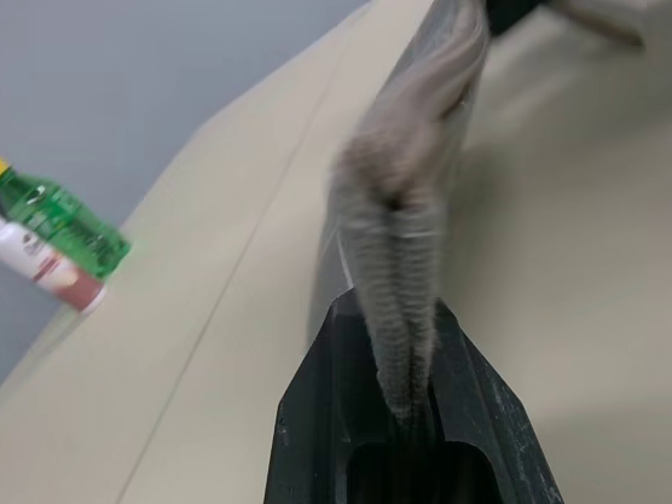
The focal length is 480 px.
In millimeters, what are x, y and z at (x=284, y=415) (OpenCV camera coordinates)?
(-7, 22, 63)

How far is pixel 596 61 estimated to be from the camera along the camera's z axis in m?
0.20

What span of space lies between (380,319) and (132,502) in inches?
8.47

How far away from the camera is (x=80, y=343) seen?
447mm

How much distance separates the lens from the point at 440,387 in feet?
0.21

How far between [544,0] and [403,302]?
159 millimetres

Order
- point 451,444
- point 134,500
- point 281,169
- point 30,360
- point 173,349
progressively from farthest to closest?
point 30,360
point 281,169
point 173,349
point 134,500
point 451,444

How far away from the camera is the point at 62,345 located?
1.588 ft

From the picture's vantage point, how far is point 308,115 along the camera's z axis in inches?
18.02

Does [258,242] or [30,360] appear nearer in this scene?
[258,242]

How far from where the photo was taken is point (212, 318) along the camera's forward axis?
11.65 inches

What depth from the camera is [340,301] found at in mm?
77

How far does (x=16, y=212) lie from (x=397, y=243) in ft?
1.81

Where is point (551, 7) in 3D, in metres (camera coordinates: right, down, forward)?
(0.081, -0.092, 0.180)

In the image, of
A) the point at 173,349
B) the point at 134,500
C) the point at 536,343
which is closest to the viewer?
the point at 536,343

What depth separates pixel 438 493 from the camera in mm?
60

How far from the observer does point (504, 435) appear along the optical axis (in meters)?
0.06

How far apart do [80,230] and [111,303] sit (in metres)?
0.12

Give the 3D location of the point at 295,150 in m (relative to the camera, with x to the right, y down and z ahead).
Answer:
(-0.034, -0.086, 0.411)

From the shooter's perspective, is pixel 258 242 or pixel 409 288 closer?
pixel 409 288

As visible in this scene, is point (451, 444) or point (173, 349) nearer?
point (451, 444)

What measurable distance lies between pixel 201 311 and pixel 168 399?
0.07 metres

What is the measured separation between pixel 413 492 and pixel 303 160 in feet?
1.10
